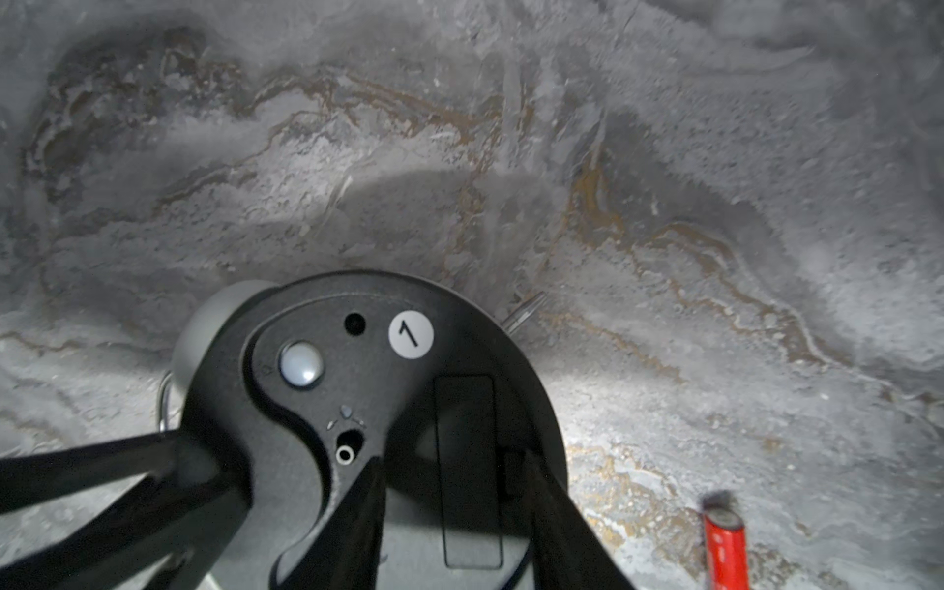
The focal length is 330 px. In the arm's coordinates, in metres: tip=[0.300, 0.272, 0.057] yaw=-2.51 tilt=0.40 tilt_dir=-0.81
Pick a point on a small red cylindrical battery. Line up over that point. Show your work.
Small red cylindrical battery: at (725, 544)
Going straight down, the gripper lands at: (459, 477)
Offset right in the image ~ 0.106 m
Offset up in the image ~ -0.047 m
Image right, in the arm's axes = (cos(yaw), sin(yaw)) = (cos(-2.51), sin(-2.51)) = (-0.807, -0.590)
Image up, in the arm's axes = (-sin(yaw), cos(yaw)) = (0.590, -0.807)
Move = offset right * image right + offset up * image up = 0.106 * (-0.807, -0.590) + (-0.047) * (0.590, -0.807) = (-0.113, -0.025) m
Goal = tip + move = (0.300, 0.272) + (-0.113, -0.025) = (0.187, 0.247) m
Distance to move = sqrt((-0.113)**2 + (-0.025)**2) = 0.116 m
Lined up before moving (within 0.02 m)? 0.116 >= 0.02, so no
